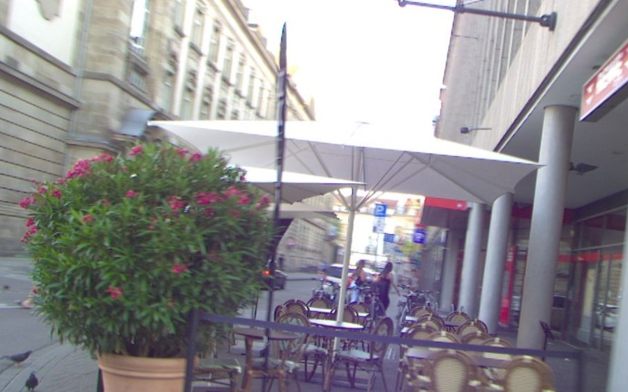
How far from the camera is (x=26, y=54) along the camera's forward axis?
27.0 metres

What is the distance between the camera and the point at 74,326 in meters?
4.83

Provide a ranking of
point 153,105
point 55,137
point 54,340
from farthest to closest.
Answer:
point 153,105, point 55,137, point 54,340

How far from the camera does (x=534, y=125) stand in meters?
10.6

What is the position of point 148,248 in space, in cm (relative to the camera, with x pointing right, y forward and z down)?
(-110, 472, 35)

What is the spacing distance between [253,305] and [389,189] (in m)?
5.61

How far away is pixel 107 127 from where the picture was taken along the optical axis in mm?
30378

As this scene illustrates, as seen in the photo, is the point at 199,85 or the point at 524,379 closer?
the point at 524,379

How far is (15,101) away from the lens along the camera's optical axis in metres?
26.3

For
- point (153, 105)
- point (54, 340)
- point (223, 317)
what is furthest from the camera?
point (153, 105)

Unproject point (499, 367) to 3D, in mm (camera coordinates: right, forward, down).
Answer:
(1508, 5384, 1336)

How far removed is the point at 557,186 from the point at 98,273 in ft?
21.2

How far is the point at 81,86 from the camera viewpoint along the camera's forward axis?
30476 millimetres

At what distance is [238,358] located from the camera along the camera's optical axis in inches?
377

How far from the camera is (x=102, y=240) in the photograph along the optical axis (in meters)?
4.69

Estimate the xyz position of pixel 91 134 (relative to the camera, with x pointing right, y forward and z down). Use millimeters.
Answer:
(-9297, 30170, -2431)

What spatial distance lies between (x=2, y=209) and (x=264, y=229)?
23.3 metres

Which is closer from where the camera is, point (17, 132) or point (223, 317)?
point (223, 317)

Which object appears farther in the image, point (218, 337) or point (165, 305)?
point (218, 337)

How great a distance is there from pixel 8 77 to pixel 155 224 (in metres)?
23.4

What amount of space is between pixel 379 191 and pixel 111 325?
16.5 feet

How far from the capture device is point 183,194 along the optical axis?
4914 millimetres

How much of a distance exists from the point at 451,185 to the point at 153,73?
2749cm
